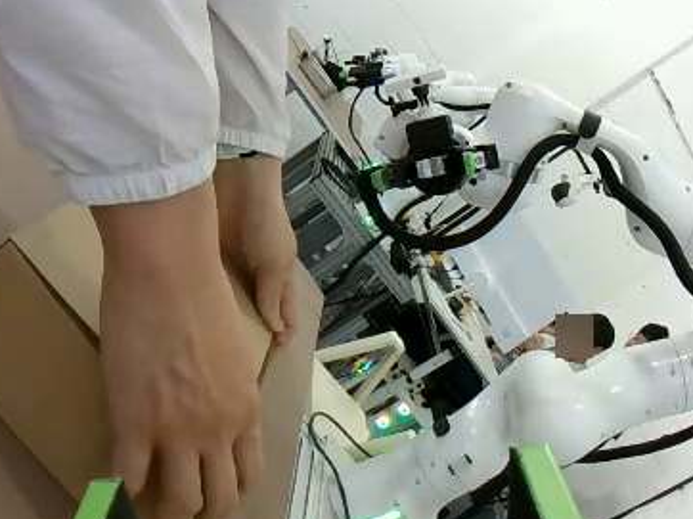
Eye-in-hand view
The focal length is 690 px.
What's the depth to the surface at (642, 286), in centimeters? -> Approx. 389 centimeters.
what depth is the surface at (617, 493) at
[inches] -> Approx. 113 inches.
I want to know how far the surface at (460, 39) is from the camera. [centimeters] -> Approx. 386 centimeters.
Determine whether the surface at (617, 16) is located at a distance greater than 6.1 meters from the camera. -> Nope.
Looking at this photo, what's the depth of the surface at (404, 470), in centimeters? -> Approx. 96 centimeters.
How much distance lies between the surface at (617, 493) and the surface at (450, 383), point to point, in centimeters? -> Approx. 94 centimeters.
